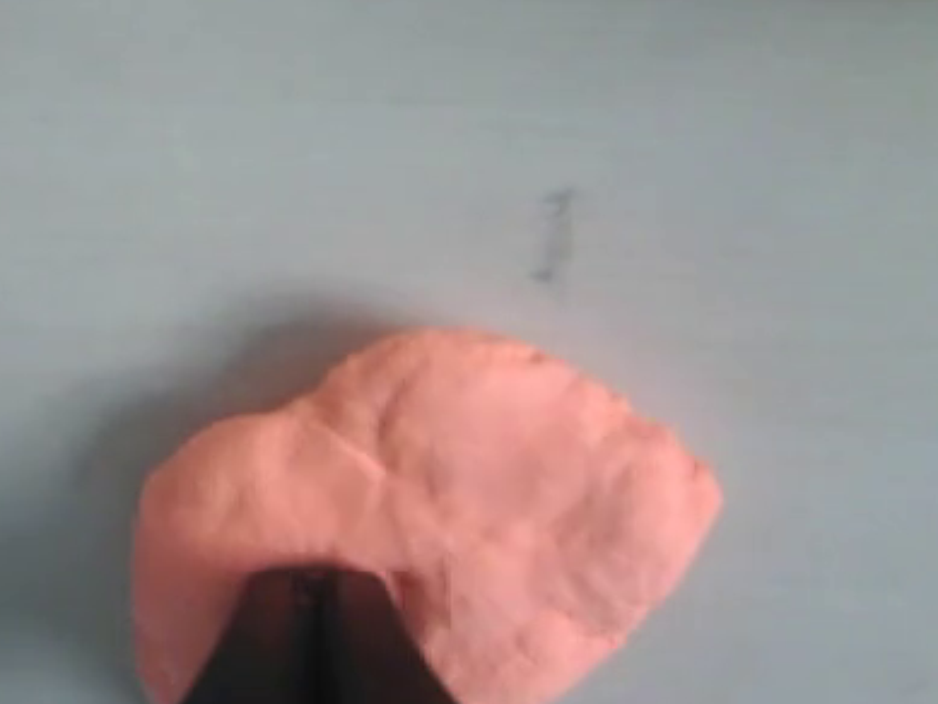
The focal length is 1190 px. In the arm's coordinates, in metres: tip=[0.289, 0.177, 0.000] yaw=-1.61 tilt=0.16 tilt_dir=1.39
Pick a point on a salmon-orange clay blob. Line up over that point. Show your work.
Salmon-orange clay blob: at (456, 464)
Spot straight below the gripper: (339, 581)
Error right in the picture ~ 0.012 m
Error up in the picture ~ 0.019 m
Picture right, in the arm's axes = (cos(yaw), sin(yaw)) = (cos(-1.61), sin(-1.61)) = (-0.039, -0.999)
Picture up, in the arm's axes = (-sin(yaw), cos(yaw)) = (0.999, -0.039)
Move = error right * picture right + error up * picture up = 0.012 * (-0.039, -0.999) + 0.019 * (0.999, -0.039) = (0.019, -0.013) m
Target = tip + move = (0.289, 0.177) + (0.019, -0.013) = (0.308, 0.164) m
Length of the move = sqrt(0.019**2 + (-0.013)**2) = 0.023 m
Lined up before moving (within 0.02 m)? 0.023 >= 0.02, so no
